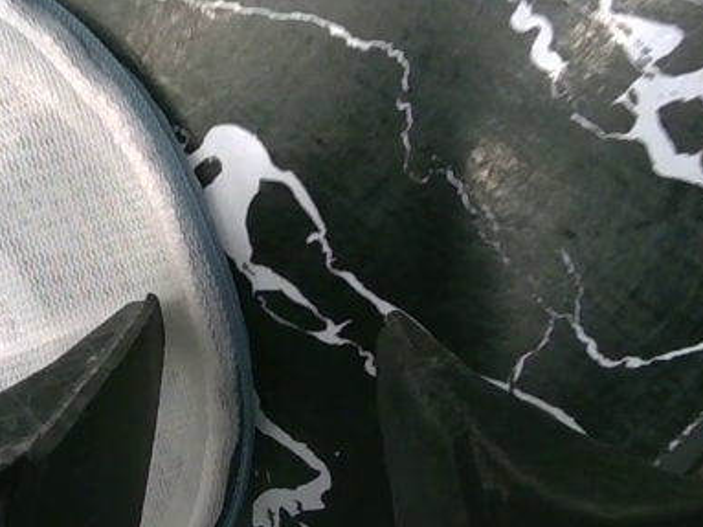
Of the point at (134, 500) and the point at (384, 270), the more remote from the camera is the point at (384, 270).
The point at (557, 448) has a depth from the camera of 8cm.
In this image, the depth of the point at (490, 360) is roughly 16cm.
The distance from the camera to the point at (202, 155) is 14cm.
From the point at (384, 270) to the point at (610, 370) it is 5cm.
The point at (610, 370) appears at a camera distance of 16cm.
